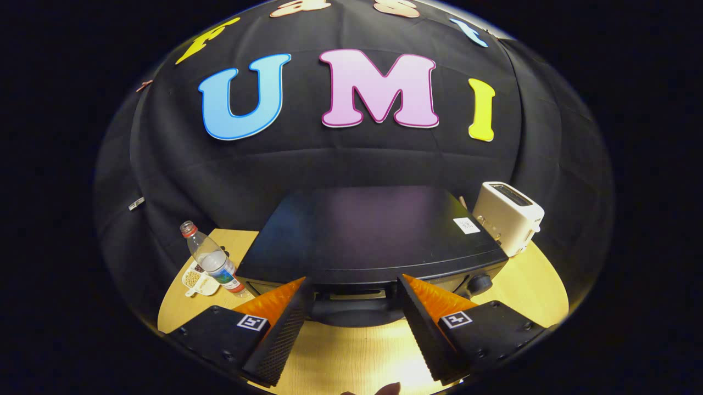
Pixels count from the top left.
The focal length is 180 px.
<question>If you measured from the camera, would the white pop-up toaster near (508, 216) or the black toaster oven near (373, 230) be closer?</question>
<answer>The black toaster oven.</answer>
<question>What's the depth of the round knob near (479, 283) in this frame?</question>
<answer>~16.3 cm.</answer>
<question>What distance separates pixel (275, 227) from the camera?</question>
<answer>~23.3 cm.</answer>
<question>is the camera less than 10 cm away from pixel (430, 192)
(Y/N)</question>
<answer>N.</answer>
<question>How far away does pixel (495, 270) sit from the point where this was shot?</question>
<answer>~16.4 cm.</answer>
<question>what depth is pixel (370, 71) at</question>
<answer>~37.4 cm.</answer>
